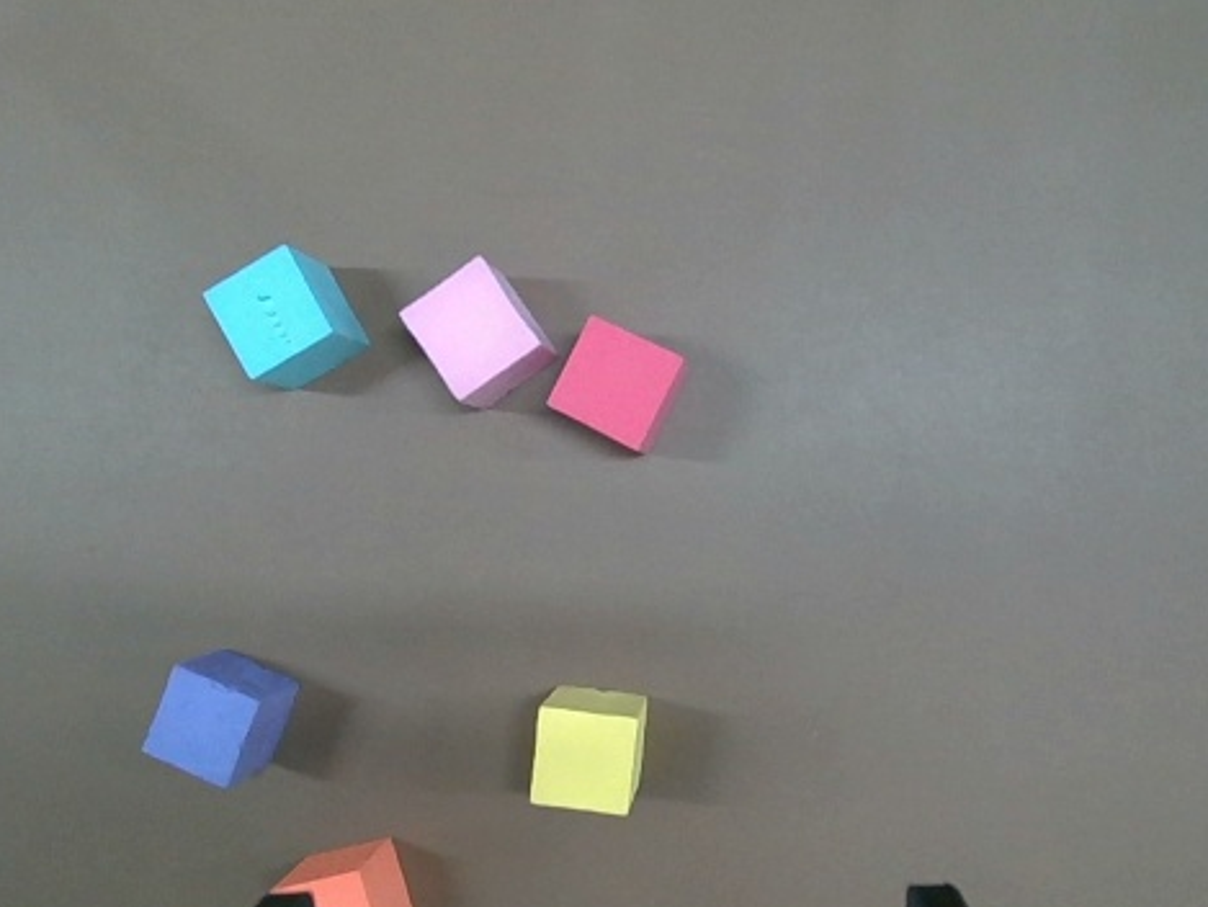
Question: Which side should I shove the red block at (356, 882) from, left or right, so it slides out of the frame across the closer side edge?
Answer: right

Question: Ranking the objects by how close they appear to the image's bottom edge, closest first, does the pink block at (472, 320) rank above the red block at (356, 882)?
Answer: no

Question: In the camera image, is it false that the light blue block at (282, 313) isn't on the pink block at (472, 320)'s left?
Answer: yes

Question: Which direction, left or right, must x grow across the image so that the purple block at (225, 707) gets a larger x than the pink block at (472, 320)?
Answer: left

